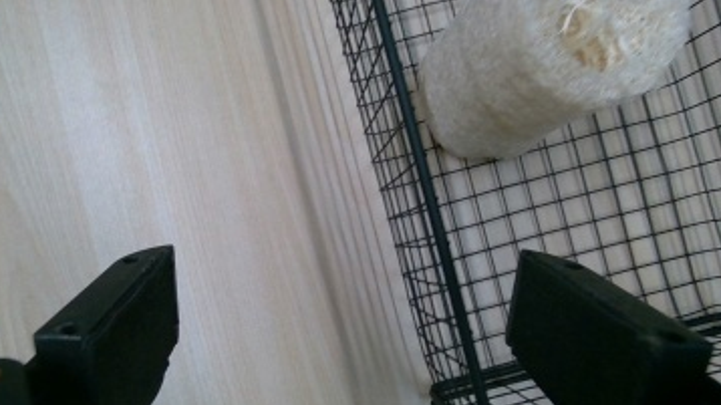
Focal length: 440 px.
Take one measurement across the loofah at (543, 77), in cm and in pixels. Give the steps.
Physical size: about 8.3 cm
Edge pixels: (419, 77), (659, 77)
Size in the image = 659 - 419 = 240 px
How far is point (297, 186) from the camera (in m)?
0.204
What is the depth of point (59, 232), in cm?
20.3
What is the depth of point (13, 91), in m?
0.205
